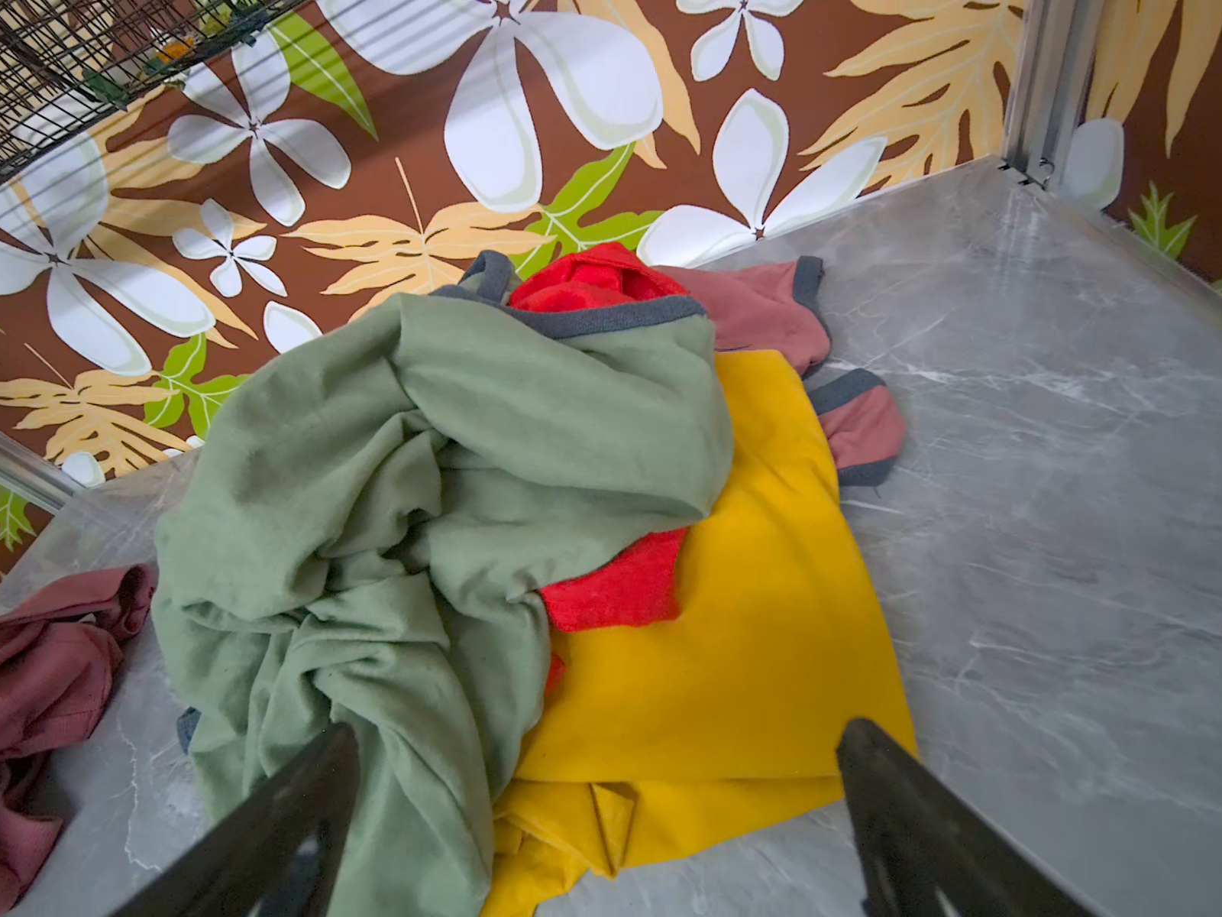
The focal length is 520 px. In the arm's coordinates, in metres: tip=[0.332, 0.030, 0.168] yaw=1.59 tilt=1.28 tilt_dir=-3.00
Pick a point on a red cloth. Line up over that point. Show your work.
Red cloth: at (633, 571)
Spot straight below the gripper: (743, 885)
Offset right in the image ≈ -0.015 m
Offset up in the image ≈ 0.094 m
Image right, in the arm's axes = (cos(yaw), sin(yaw)) = (cos(1.59), sin(1.59)) = (-0.019, 1.000)
Image up, in the arm's axes = (-sin(yaw), cos(yaw)) = (-1.000, -0.019)
Move = offset right * image right + offset up * image up = -0.015 * (-0.019, 1.000) + 0.094 * (-1.000, -0.019) = (-0.094, -0.017) m
New position = tip + move = (0.332, 0.030) + (-0.094, -0.017) = (0.238, 0.013) m
Distance to move = sqrt((-0.094)^2 + (-0.017)^2) = 0.096 m
Lined up before the move (within 0.02 m)? 0.096 >= 0.02, so no
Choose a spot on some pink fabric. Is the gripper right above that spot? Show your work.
Pink fabric: at (756, 313)
Spot straight below the gripper: (743, 885)
Offset right in the image ≈ 0.076 m
Offset up in the image ≈ 0.291 m
Image right, in the arm's axes = (cos(yaw), sin(yaw)) = (cos(1.59), sin(1.59)) = (-0.019, 1.000)
Image up, in the arm's axes = (-sin(yaw), cos(yaw)) = (-1.000, -0.019)
Move = offset right * image right + offset up * image up = 0.076 * (-0.019, 1.000) + 0.291 * (-1.000, -0.019) = (-0.292, 0.070) m
New position = tip + move = (0.332, 0.030) + (-0.292, 0.070) = (0.040, 0.100) m
Distance to move = sqrt((-0.292)^2 + 0.070^2) = 0.300 m
Lined up (within 0.02 m)? 0.300 >= 0.02, so no
